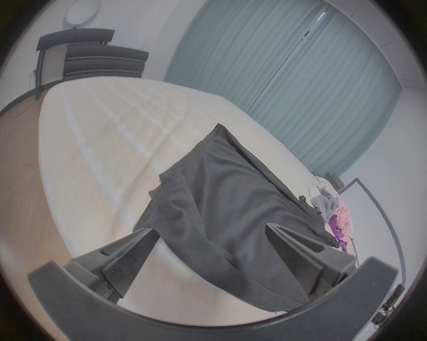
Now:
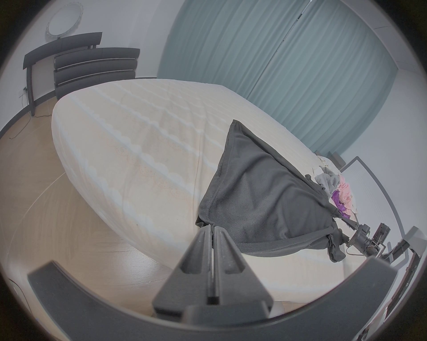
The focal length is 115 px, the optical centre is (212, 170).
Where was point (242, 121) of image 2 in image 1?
[230, 129]
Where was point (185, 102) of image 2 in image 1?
[167, 103]
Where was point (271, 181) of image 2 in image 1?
[248, 202]
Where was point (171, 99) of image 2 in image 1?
[152, 98]
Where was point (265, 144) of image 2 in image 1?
[251, 155]
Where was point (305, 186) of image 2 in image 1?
[297, 210]
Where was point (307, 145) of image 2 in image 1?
[305, 164]
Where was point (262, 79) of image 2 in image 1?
[264, 94]
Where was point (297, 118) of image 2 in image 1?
[297, 136]
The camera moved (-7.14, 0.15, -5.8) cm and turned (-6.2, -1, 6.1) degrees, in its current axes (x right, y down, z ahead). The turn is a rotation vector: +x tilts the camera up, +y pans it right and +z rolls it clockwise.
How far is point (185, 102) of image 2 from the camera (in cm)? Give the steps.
Same point in image 1: (167, 103)
Lens distortion: too large to triangulate
Depth by eye ≈ 36.7 cm
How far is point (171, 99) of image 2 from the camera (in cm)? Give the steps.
Same point in image 1: (152, 98)
Lens distortion: too large to triangulate
Depth by eye ≈ 34.0 cm
